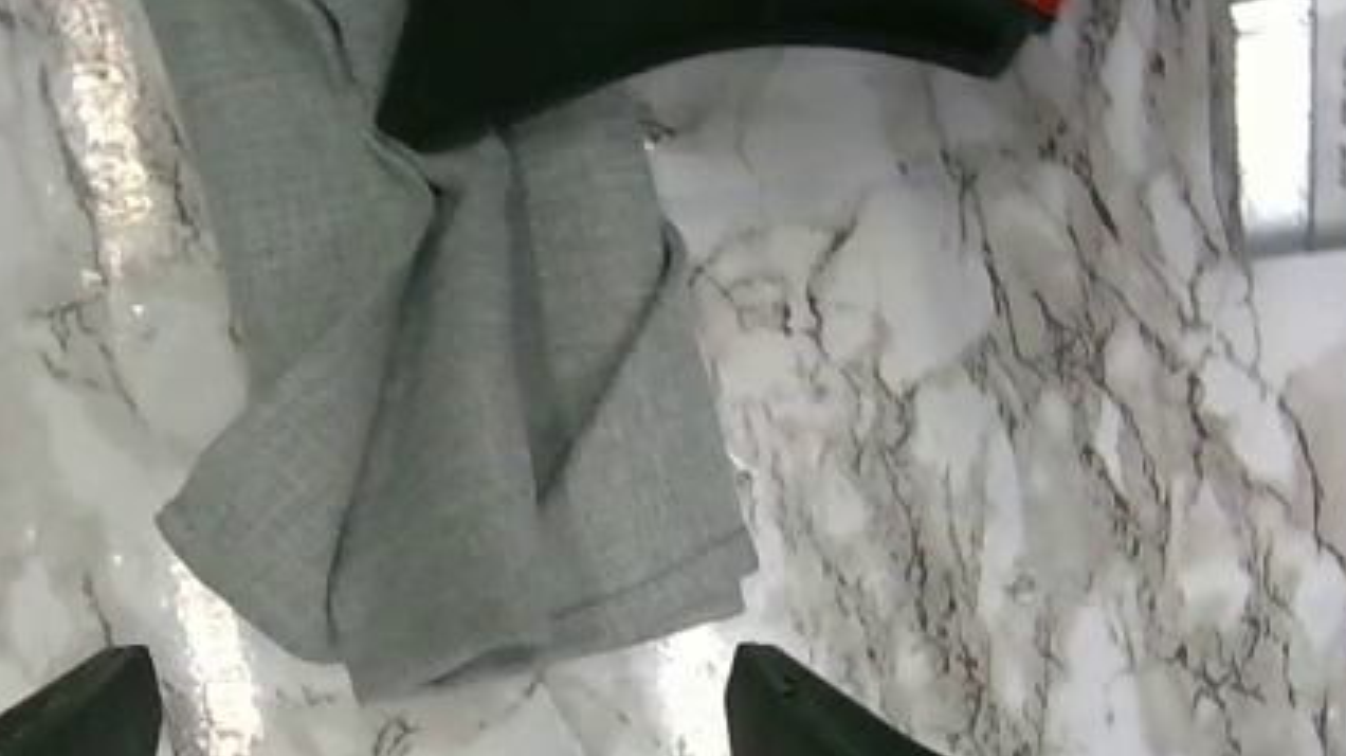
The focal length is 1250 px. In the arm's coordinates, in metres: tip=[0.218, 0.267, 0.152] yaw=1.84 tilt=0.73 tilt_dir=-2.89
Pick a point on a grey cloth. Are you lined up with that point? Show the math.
Grey cloth: at (468, 481)
Where the gripper would land if it went straight down: (450, 529)
Gap right in the image ~ 0.004 m
Gap up in the image ~ 0.009 m
Image right, in the arm's axes = (cos(yaw), sin(yaw)) = (cos(1.84), sin(1.84)) = (-0.266, 0.964)
Image up, in the arm's axes = (-sin(yaw), cos(yaw)) = (-0.964, -0.266)
Move = gap right * image right + gap up * image up = 0.004 * (-0.266, 0.964) + 0.009 * (-0.964, -0.266) = (-0.010, 0.001) m
Goal = tip + move = (0.218, 0.267) + (-0.010, 0.001) = (0.208, 0.268) m
Distance to move = sqrt((-0.010)**2 + 0.001**2) = 0.010 m
Lined up (within 0.02 m)? 0.010 < 0.02, so yes
